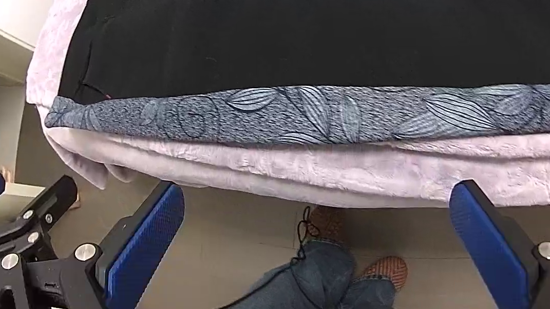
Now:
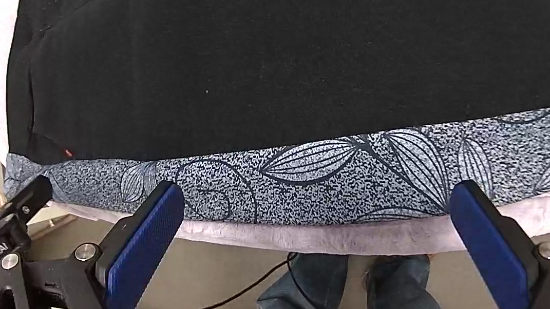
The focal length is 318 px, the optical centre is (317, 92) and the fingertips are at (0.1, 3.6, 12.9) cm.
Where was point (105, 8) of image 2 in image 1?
[156, 10]
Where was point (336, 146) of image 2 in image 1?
[268, 90]
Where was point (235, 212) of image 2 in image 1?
[207, 130]
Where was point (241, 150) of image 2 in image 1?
[218, 90]
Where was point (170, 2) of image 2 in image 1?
[199, 10]
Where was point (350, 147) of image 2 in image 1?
[276, 92]
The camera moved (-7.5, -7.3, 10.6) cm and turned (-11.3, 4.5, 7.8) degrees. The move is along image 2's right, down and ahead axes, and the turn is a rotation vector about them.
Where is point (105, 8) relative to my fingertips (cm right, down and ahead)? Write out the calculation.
In image 1: (156, 10)
Lens distortion: too large to triangulate
Estimated depth ≈ 20.2 cm
Right of the camera ≈ -16.6 cm
Down from the camera ≈ -6.6 cm
Offset = (right, down, depth) - fingertips = (-16.6, -6.6, 20.2) - (0.1, 3.6, 12.9) = (-16.7, -10.2, 7.3) cm
Between the fingers? no
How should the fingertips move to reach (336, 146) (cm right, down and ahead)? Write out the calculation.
In image 1: (268, 90)
Lens distortion: small
Without the rotation = (268, 90) rotated by (11.3, -4.5, -7.8) degrees = (237, 35)
Disparity in y = 35 - 146 = -111 px
Pixels from centre = 35 - 92 = -57 px
Depth = (focal length · move down - pixels from centre · move ahead) / disparity = (318 · (-7.3) - (-57) · 10.6) / (-111) = (-2321.4 - (-604.2)) / (-111) = -1717.2 / (-111) = 15.5 cm
Right of the camera = (x - centre x) · depth / focal length = (336 - 317) · 15.5 / 318 = 0.9 cm
Down from the camera = (y - centre y) · depth / focal length = (146 - 92) · 15.5 / 318 = 2.6 cm
Offset = (right, down, depth) - fingertips = (0.9, 2.6, 15.5) - (0.1, 3.6, 12.9) = (0.8, -1.0, 2.6) cm
Between the fingers? no
